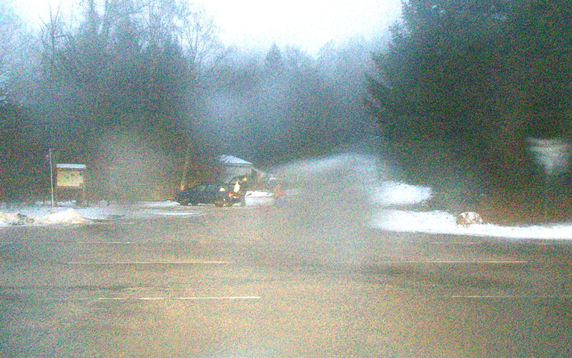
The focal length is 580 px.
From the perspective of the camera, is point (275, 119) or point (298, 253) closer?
point (298, 253)

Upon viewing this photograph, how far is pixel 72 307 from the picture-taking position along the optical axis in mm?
6998

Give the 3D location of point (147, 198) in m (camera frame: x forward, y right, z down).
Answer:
(43.60, -10.46, 1.40)

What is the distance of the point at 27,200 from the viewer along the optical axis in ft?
96.6

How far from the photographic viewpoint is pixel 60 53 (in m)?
32.5

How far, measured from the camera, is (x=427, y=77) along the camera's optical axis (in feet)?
117

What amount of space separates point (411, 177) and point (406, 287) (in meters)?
28.1

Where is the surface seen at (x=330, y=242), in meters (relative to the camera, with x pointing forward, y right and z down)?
(14.78, 1.13, 1.55)

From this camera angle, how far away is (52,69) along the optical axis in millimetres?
32496

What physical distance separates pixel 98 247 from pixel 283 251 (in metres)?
4.26

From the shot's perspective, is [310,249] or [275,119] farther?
[275,119]

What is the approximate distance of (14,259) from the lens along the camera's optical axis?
10.8 m

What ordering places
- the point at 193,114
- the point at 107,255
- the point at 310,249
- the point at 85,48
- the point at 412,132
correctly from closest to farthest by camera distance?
the point at 107,255 < the point at 310,249 < the point at 85,48 < the point at 412,132 < the point at 193,114

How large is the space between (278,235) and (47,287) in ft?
29.8

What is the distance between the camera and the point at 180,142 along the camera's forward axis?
43202mm

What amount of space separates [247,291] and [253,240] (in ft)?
23.4

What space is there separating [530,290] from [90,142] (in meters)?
37.5

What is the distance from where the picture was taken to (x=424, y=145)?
112 ft

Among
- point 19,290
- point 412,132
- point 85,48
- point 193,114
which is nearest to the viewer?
point 19,290

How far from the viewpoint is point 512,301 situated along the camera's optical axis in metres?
7.61

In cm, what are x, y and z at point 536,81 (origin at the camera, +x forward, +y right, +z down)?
(3169, 1351, -502)

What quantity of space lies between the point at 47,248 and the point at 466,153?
3020cm

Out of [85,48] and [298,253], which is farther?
[85,48]
